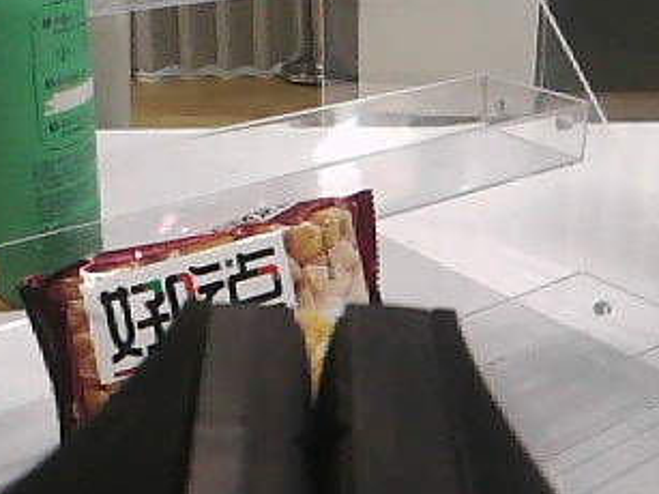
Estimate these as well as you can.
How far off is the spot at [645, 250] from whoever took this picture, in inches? 27.0 inches, roughly.
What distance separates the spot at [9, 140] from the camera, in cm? 36.2 centimetres, roughly.
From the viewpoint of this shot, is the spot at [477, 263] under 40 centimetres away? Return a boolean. false
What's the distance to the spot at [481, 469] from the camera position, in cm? I'd estimate 8.7 centimetres.
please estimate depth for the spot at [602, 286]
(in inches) 24.8 inches.
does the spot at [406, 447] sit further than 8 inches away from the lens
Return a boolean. false
